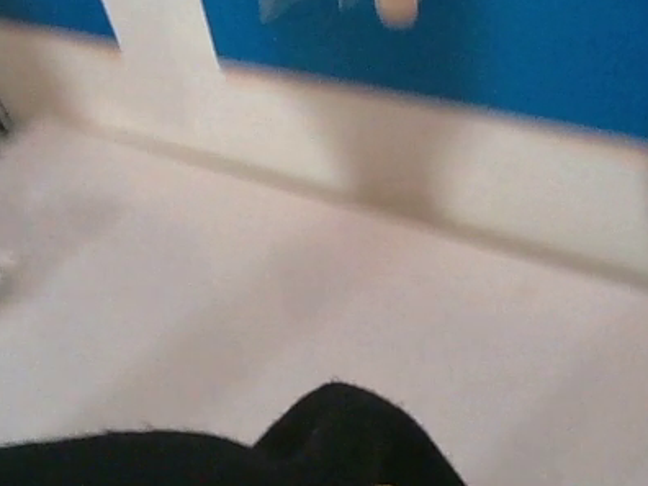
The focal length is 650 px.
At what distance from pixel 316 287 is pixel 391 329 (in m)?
0.085

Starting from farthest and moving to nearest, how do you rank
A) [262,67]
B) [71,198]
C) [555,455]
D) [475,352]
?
[71,198] → [262,67] → [475,352] → [555,455]

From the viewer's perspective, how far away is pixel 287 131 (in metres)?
0.651

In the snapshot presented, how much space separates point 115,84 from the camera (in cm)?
73.0

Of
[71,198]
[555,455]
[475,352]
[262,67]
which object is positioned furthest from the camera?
[71,198]

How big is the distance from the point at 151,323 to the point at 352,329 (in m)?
0.184

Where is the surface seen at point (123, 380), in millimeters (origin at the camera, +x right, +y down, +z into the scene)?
(-169, 117, 545)

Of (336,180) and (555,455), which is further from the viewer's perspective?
(336,180)

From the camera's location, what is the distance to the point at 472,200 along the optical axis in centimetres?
59.5

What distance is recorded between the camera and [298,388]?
0.516 metres

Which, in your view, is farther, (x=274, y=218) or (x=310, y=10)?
(x=274, y=218)

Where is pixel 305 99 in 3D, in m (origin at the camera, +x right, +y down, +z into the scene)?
(-0.017, -0.133, 0.610)

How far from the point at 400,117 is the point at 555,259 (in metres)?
0.196

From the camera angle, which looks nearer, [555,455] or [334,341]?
[555,455]

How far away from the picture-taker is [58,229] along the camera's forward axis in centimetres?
69.0

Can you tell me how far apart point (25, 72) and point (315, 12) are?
1.432 ft

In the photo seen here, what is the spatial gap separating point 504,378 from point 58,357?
385 mm

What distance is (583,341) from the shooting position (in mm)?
512

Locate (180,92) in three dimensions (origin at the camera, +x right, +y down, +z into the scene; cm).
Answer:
(-14.8, -15.6, 68.8)

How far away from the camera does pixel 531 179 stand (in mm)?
547

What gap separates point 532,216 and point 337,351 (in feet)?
0.699

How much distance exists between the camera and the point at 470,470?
1.472ft

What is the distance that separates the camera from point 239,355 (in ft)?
1.794
